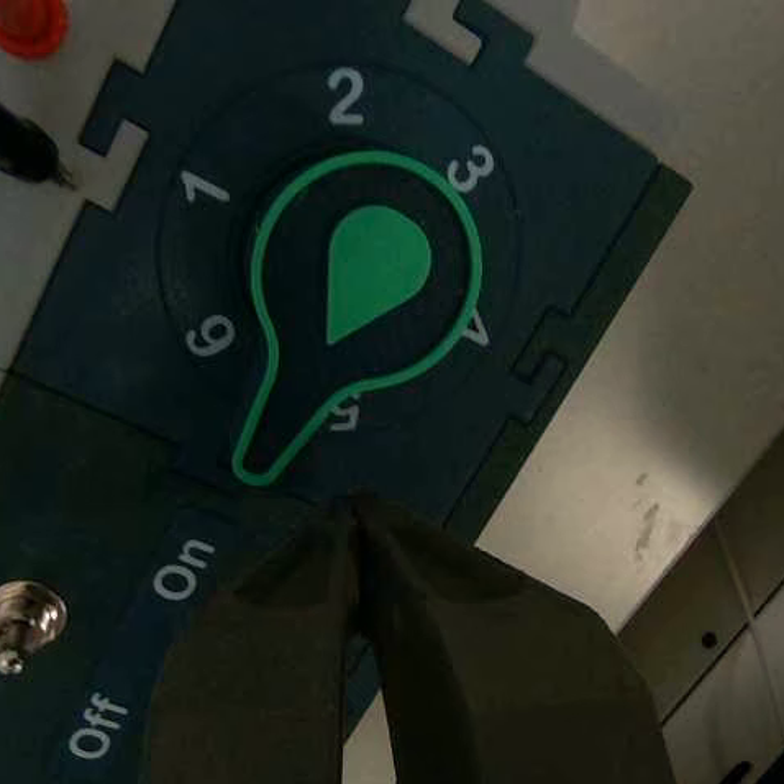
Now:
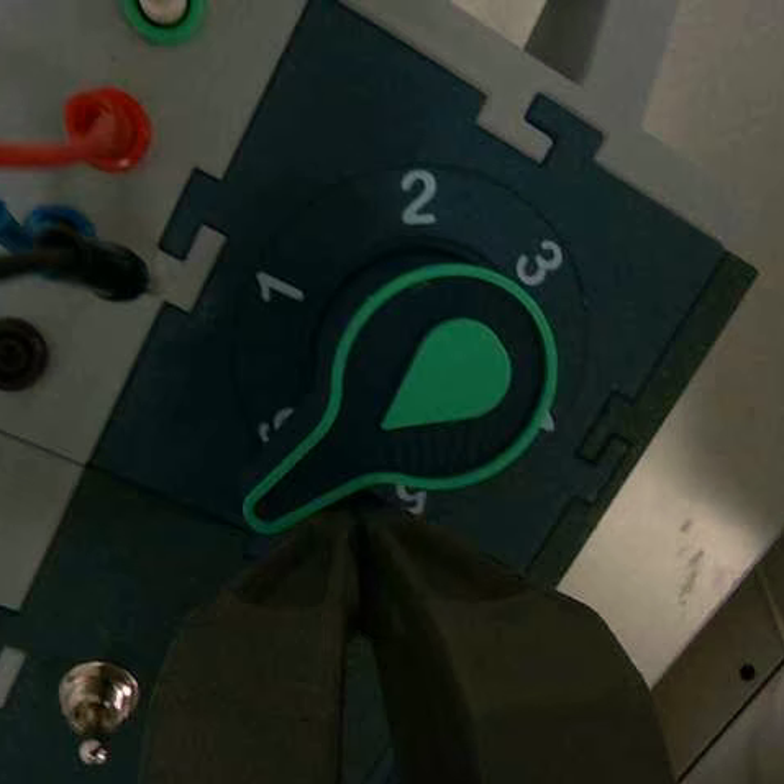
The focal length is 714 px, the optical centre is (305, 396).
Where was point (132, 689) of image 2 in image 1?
[59, 612]
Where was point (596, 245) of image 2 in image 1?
[528, 151]
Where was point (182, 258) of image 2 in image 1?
[103, 153]
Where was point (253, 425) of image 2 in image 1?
[180, 334]
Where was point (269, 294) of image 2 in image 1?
[194, 194]
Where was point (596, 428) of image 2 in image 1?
[531, 344]
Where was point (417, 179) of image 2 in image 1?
[344, 77]
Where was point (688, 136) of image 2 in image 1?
[639, 79]
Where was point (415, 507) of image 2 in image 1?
[351, 426]
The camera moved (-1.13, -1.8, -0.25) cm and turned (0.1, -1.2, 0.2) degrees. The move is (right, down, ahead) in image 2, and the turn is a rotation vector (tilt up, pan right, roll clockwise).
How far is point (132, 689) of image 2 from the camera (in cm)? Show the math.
Same point in image 1: (59, 612)
Lens distortion: small
Corrected for the turn = (59, 612) rotated by (-0.1, 1.2, -0.2) degrees = (76, 613)
Parallax in y = 613 - 689 = -76 px
Pixels from centre = 613 - 396 = 217 px
Depth = (focal length * move down - pixels from centre * move ahead) / parallax = (714 * (-1.8) - 217 * (-0.25)) / (-76) = (-1285.2 - (-54.25)) / (-76) = -1230.95 / (-76) = 16.2 cm
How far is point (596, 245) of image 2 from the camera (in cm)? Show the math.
Same point in image 1: (528, 151)
Lens distortion: small
Corrected for the turn = (528, 151) rotated by (-0.1, 1.2, -0.2) degrees = (544, 150)
Parallax in y = 150 - 245 = -95 px
Pixels from centre = 150 - 396 = -246 px
Depth = (focal length * move down - pixels from centre * move ahead) / parallax = (714 * (-1.8) - (-246) * (-0.25)) / (-95) = (-1285.2 - 61.5) / (-95) = -1346.7 / (-95) = 14.2 cm
